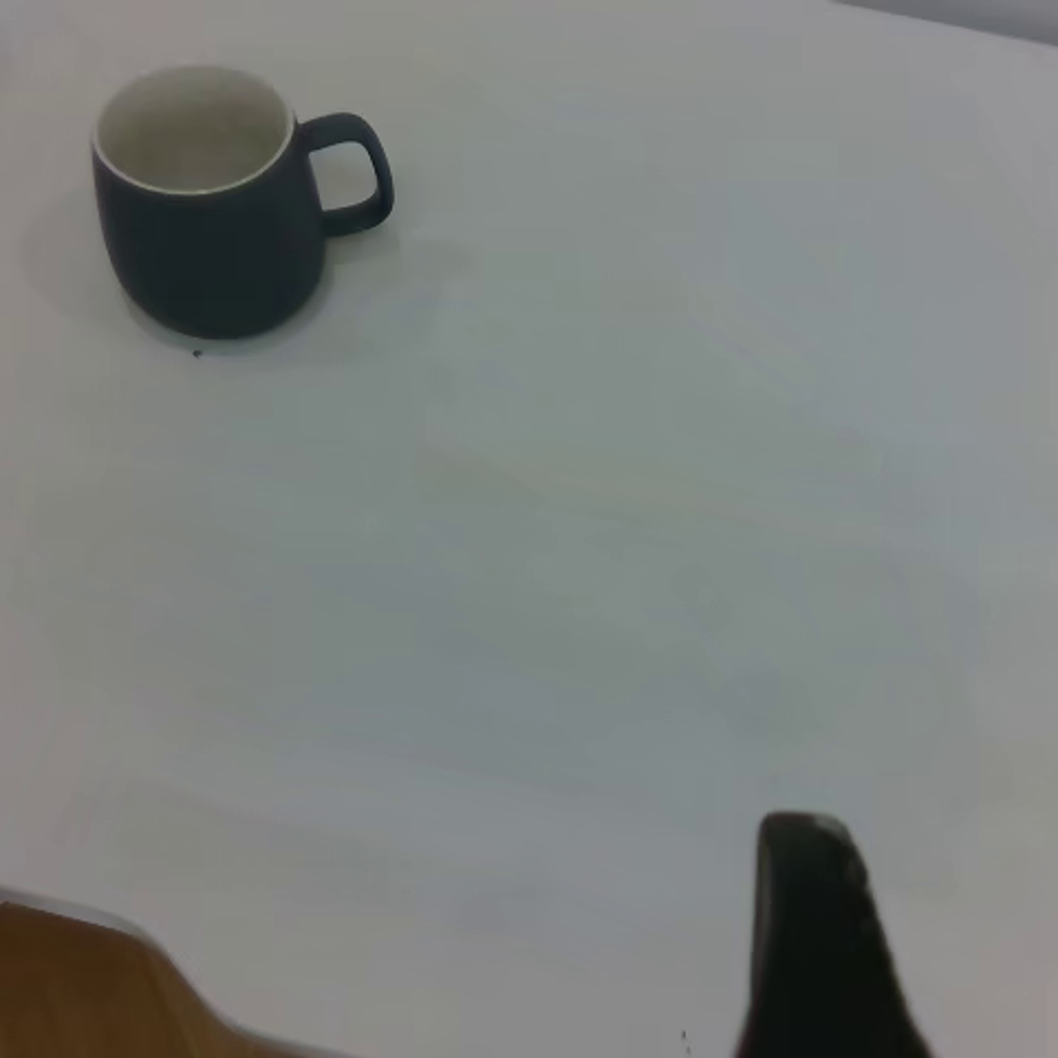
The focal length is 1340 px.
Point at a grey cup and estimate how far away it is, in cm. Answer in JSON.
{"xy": [214, 210], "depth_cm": 53.0}
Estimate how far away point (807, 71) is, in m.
0.70
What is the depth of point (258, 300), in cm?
57.9
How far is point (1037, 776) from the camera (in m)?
0.50
